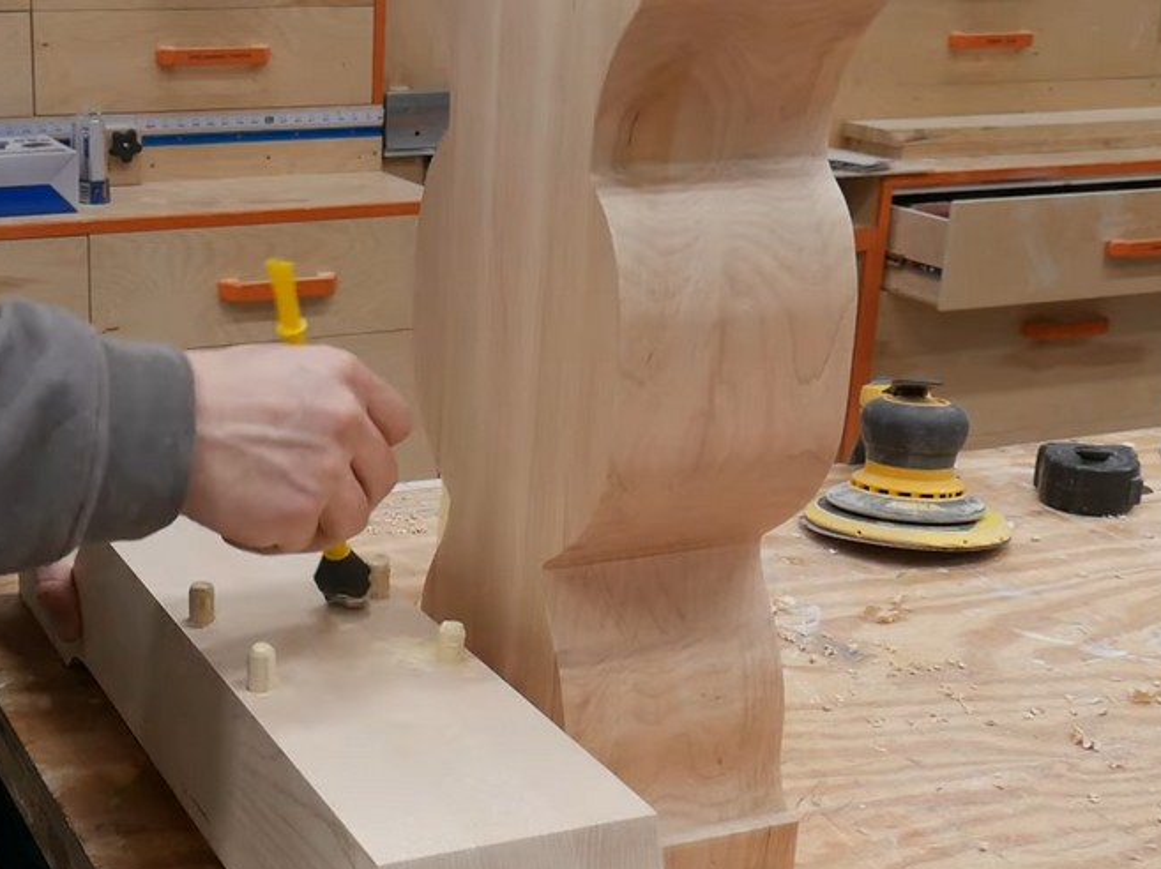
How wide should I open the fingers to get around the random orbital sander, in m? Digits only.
0.12
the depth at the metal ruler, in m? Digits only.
3.09
